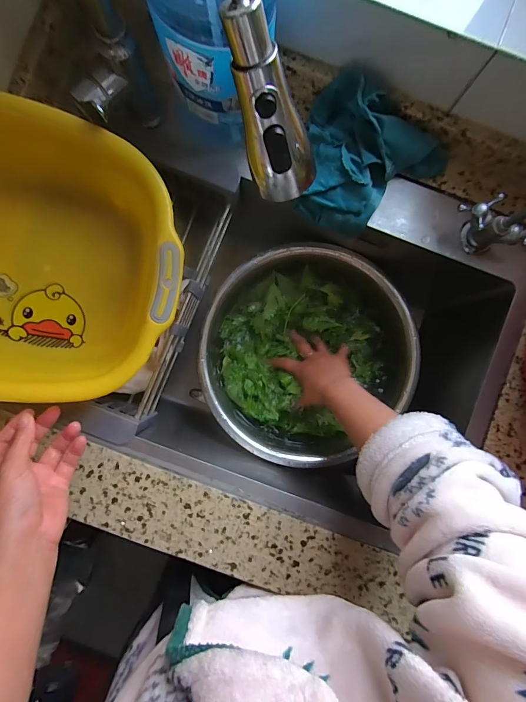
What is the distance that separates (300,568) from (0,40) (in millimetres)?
678

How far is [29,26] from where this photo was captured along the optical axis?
0.376m

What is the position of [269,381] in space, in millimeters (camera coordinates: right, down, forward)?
(10, 52, 571)

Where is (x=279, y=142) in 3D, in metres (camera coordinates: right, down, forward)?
(0.011, -0.137, 0.223)

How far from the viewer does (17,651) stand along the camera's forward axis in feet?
0.838

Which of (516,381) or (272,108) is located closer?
(272,108)

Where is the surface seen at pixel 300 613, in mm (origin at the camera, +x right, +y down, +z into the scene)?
(32, 225, 290)

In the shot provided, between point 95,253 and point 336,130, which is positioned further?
point 95,253

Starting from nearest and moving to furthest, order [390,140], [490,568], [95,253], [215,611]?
[490,568] < [215,611] < [390,140] < [95,253]

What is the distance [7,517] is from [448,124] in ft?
1.941

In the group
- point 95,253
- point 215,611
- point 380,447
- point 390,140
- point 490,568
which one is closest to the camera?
point 490,568

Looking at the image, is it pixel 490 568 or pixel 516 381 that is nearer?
pixel 490 568

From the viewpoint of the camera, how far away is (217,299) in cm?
50.6

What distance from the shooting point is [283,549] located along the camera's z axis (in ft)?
1.363

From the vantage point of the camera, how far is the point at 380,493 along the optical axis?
1.011 ft

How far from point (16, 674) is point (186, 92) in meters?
0.534

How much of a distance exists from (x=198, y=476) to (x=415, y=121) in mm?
496

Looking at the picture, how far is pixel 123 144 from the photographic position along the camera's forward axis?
1.112 ft

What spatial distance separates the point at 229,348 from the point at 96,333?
0.201 metres

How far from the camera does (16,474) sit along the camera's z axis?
290 mm

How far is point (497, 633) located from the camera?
17.1cm

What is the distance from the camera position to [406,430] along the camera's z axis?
0.313 m

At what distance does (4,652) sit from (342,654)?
0.245 meters
